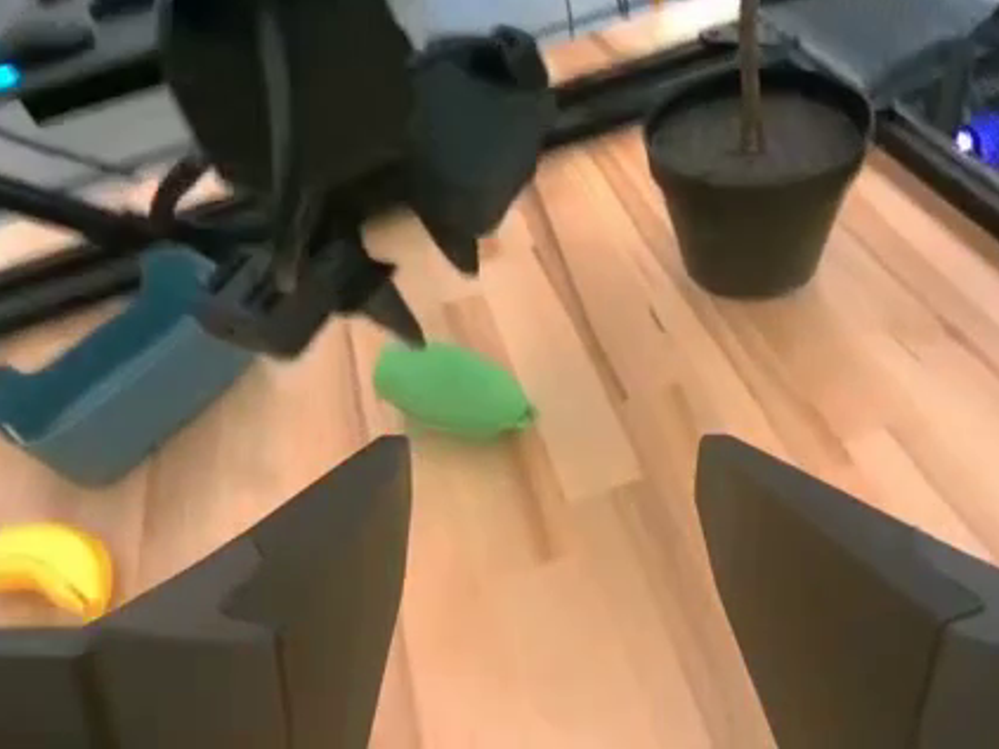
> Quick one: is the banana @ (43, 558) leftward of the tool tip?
yep
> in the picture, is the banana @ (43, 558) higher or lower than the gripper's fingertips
lower
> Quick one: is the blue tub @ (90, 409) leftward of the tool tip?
yep
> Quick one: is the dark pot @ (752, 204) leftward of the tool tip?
nope
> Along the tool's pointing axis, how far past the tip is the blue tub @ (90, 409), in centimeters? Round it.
28 cm
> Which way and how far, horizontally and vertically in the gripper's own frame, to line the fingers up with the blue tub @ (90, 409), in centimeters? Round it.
left 23 cm, then down 14 cm
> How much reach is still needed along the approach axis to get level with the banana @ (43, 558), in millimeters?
232 mm
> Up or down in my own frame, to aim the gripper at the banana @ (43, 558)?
down
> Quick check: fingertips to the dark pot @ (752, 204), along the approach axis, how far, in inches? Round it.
11 in
